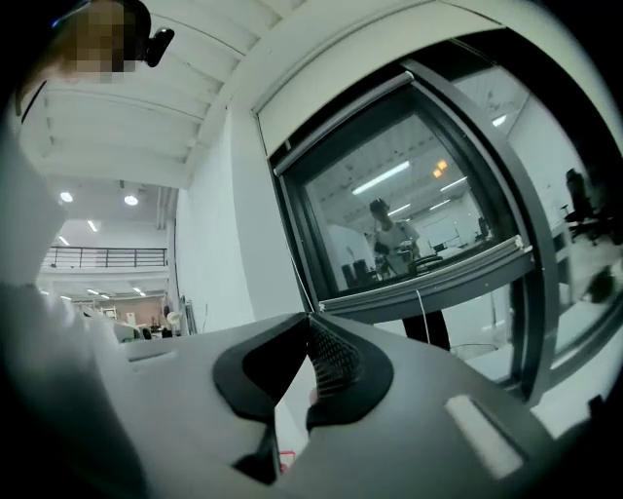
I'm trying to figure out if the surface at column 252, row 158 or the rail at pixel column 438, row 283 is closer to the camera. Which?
The rail at pixel column 438, row 283

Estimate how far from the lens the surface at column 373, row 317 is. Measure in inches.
18.0 inches

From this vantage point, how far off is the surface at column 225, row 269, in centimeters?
57.1 centimeters

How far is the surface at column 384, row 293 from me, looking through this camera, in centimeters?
44.2 centimeters

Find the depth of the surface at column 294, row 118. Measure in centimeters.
60.7 centimeters

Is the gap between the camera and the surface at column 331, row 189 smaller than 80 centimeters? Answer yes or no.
Yes

